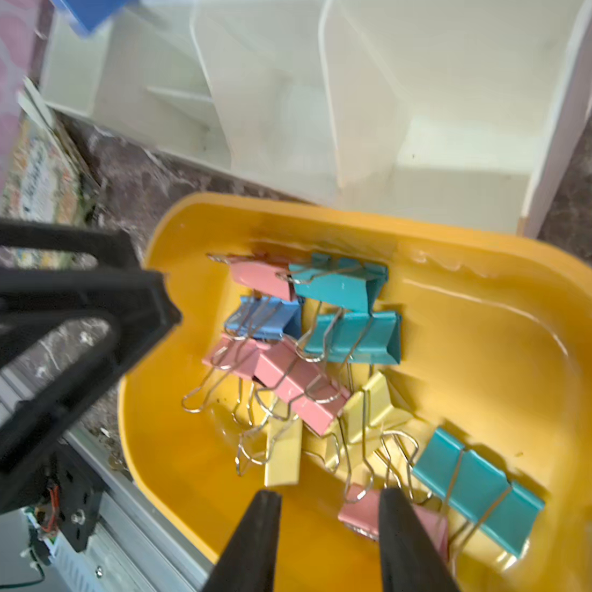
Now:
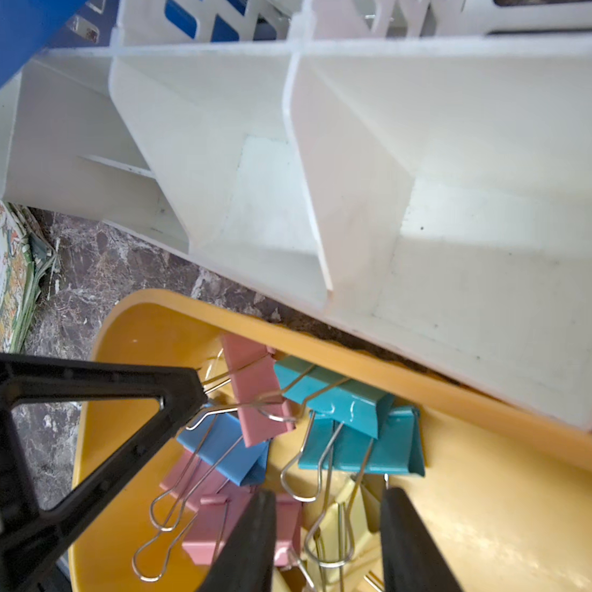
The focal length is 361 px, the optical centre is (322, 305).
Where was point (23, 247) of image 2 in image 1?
[75, 184]
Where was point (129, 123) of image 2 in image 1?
[201, 55]
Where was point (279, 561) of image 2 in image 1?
[288, 403]
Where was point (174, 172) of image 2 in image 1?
[227, 99]
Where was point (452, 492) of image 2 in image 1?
[423, 354]
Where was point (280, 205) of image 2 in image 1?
[305, 134]
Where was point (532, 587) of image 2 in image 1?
[475, 417]
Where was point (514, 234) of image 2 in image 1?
[481, 158]
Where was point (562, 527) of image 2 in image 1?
[499, 370]
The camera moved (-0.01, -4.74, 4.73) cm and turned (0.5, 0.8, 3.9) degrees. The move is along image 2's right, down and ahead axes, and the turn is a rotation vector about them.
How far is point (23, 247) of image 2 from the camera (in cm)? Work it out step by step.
Same point in image 1: (75, 184)
Lens distortion: small, but non-square pixels can throw off triangulation
Depth ~ 32.7 cm
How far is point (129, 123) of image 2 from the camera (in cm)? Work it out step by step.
Same point in image 1: (201, 55)
Lens distortion: small, but non-square pixels can throw off triangulation
Depth ~ 13.1 cm
